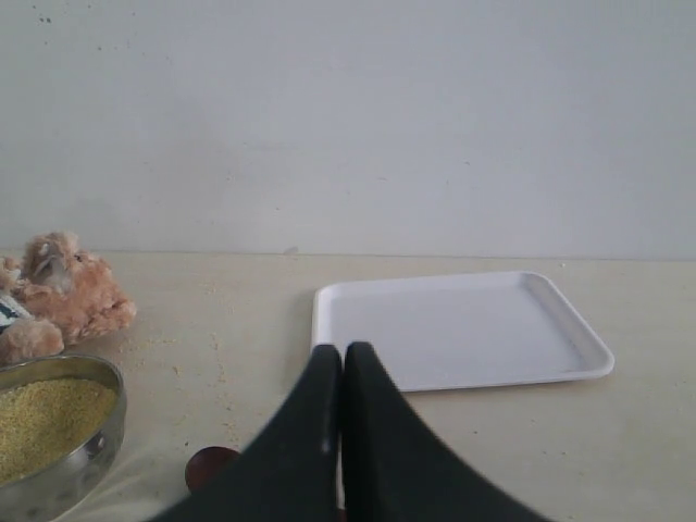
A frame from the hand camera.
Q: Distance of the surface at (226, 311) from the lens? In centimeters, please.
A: 60.3 cm
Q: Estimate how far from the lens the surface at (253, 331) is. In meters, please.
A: 0.562 m
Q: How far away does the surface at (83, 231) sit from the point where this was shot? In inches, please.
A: 30.9 in
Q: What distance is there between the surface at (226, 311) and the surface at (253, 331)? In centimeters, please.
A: 5.8 cm
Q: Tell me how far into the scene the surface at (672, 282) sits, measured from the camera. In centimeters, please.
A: 60.1 cm
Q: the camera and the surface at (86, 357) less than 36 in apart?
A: Yes
